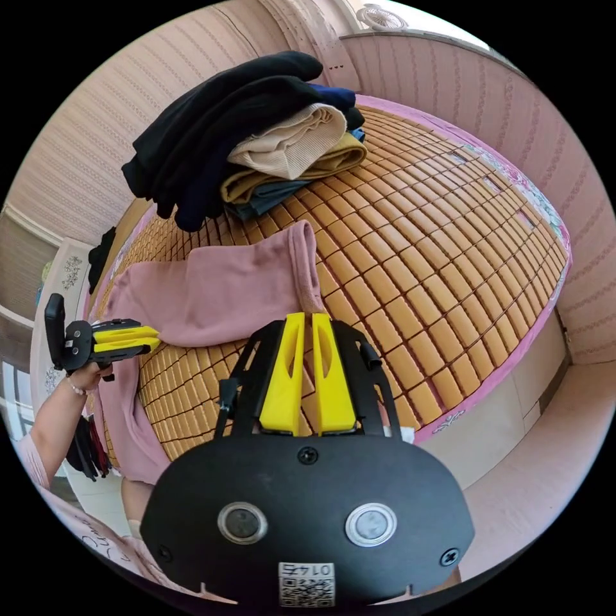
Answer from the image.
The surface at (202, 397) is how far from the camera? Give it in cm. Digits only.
21.7

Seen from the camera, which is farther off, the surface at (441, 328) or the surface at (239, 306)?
surface at (239, 306)

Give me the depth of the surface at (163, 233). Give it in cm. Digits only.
39.3

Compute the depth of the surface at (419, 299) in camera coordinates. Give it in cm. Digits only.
16.5

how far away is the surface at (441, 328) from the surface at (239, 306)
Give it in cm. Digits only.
22.4

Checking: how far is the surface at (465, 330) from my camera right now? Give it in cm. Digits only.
14.1

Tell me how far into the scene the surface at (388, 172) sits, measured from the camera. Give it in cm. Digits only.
21.6

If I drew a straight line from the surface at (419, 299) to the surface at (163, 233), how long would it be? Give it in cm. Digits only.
62.7

